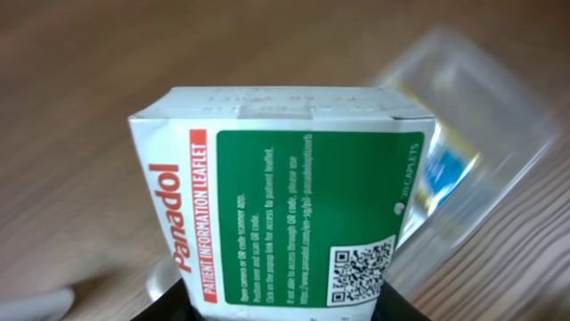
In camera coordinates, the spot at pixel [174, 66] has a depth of 35 cm.
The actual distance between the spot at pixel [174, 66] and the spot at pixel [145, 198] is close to 16 cm.
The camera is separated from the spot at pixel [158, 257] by 30 cm.
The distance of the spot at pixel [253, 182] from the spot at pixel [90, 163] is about 34 cm.
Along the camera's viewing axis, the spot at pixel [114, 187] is 31 cm out.
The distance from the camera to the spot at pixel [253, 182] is 5 cm.
